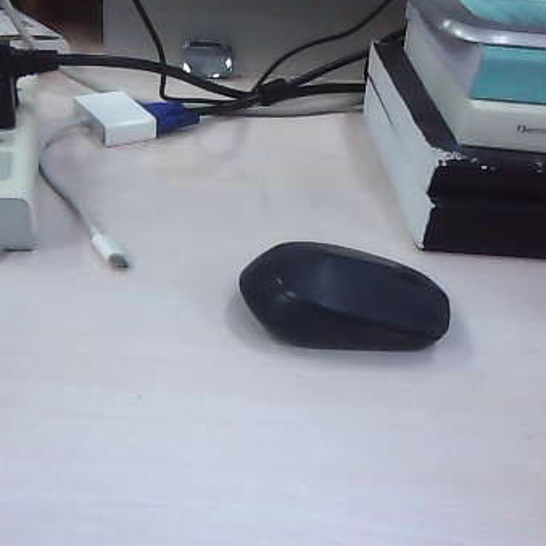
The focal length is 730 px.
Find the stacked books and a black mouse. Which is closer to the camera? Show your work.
Stacked books: at (530, 187), depth ≈ 40.0 cm
Black mouse: at (345, 295), depth ≈ 32.1 cm
Compare the depths: 32.1 < 40.0
Closer to the camera: black mouse
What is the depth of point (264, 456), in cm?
28.3
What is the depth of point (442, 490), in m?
0.275
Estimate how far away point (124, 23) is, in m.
0.616
